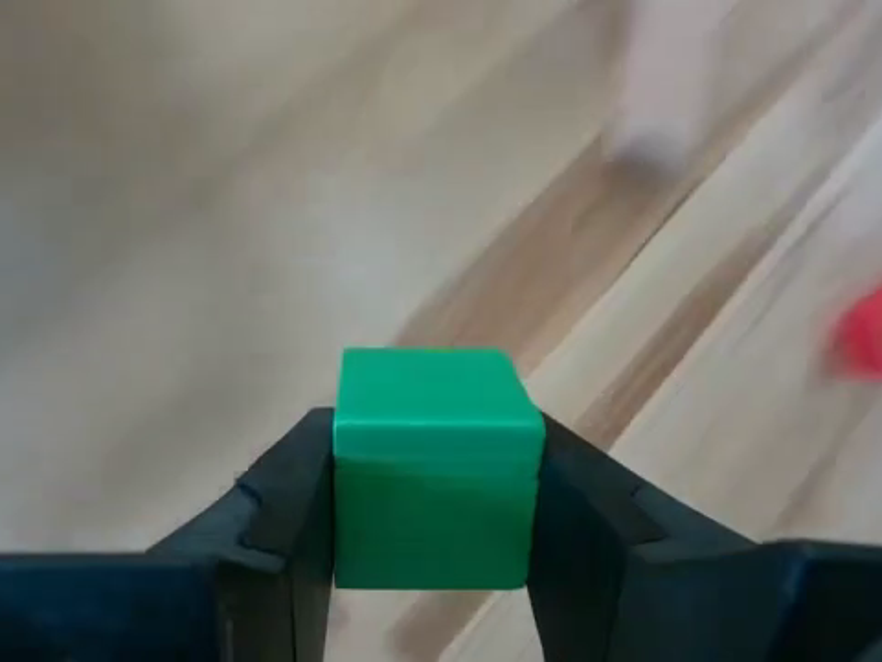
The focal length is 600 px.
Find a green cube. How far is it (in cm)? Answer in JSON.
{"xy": [436, 420], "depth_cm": 8.3}
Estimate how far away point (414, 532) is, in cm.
8.6
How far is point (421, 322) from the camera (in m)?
0.187
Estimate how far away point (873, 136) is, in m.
0.275
